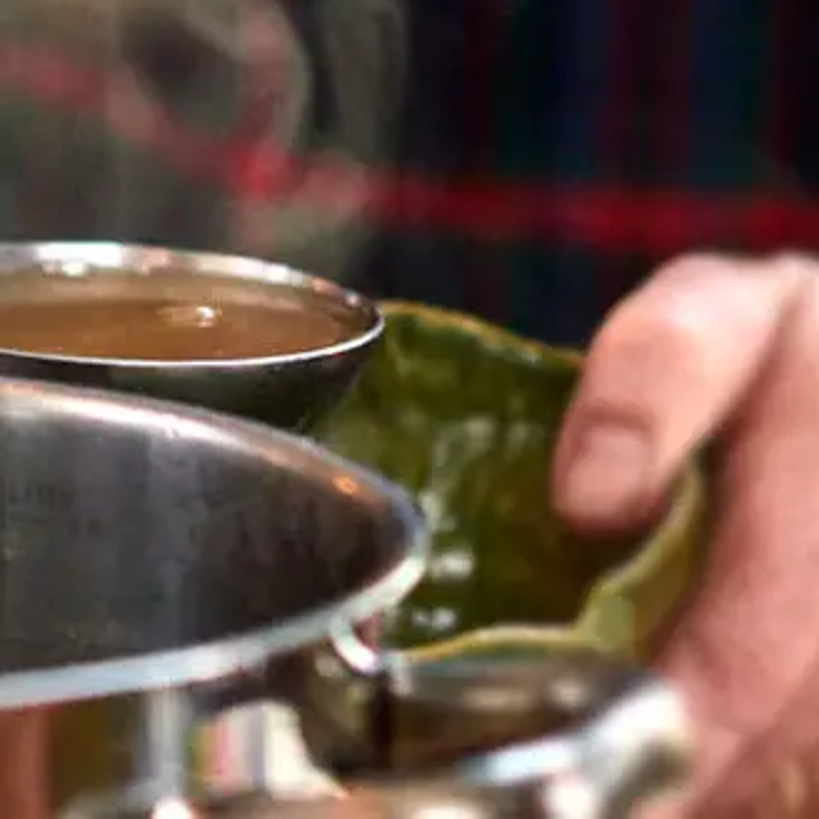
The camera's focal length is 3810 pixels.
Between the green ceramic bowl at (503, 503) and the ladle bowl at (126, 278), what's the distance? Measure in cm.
Approx. 8.8 cm
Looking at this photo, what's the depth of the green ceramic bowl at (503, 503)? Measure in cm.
Approx. 74.4 cm
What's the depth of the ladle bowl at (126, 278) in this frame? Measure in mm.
Approx. 766 mm
